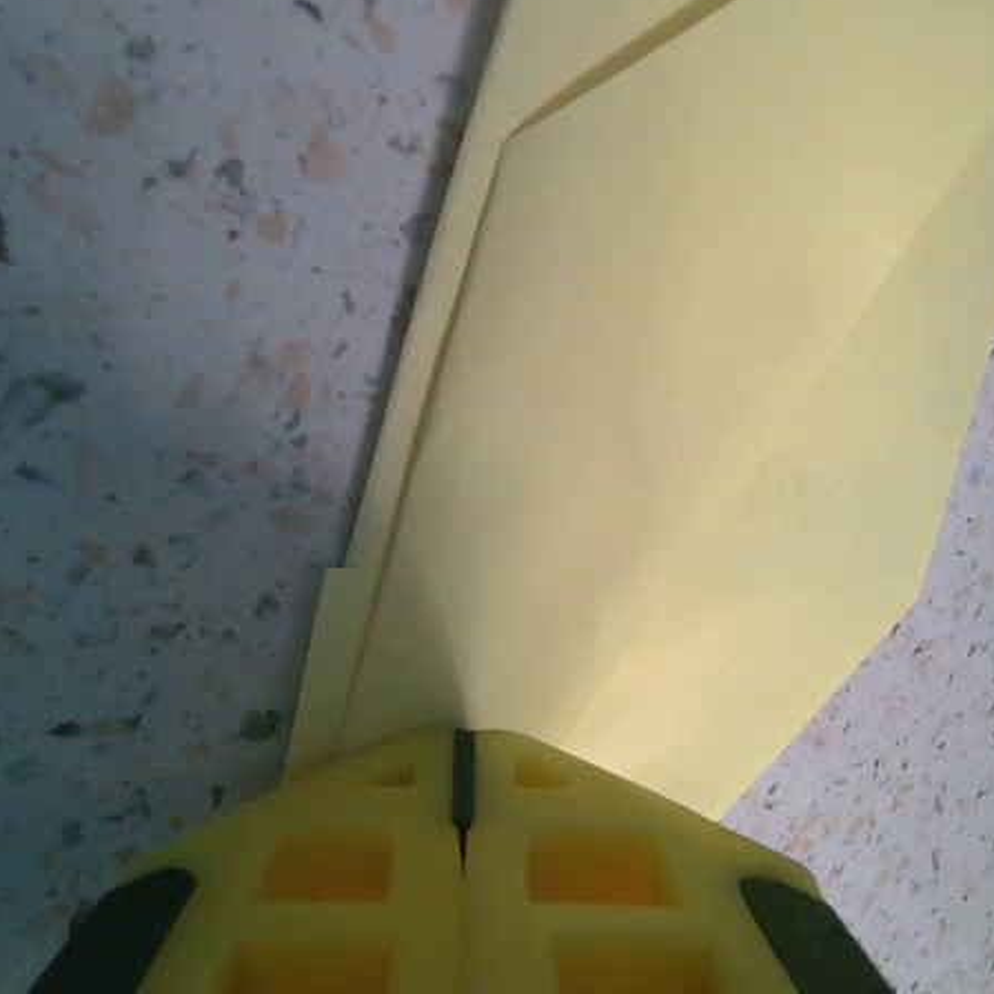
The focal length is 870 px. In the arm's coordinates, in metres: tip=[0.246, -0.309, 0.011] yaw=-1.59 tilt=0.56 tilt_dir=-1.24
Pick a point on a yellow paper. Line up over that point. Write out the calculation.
Yellow paper: at (742, 211)
Spot straight below the gripper: (453, 766)
Offset right in the picture ≈ 0.033 m
Offset up in the picture ≈ 0.059 m
Picture right, in the arm's axes = (cos(yaw), sin(yaw)) = (cos(-1.59), sin(-1.59)) = (-0.019, -1.000)
Picture up, in the arm's axes = (-sin(yaw), cos(yaw)) = (1.000, -0.019)
Move = offset right × picture right + offset up × picture up = 0.033 × (-0.019, -1.000) + 0.059 × (1.000, -0.019) = (0.058, -0.034) m
New position = tip + move = (0.246, -0.309) + (0.058, -0.034) = (0.304, -0.343) m
Distance to move = √(0.058² + (-0.034)²) = 0.067 m
Lined up to begin with (within 0.02 m)? 0.067 ≥ 0.02, so no
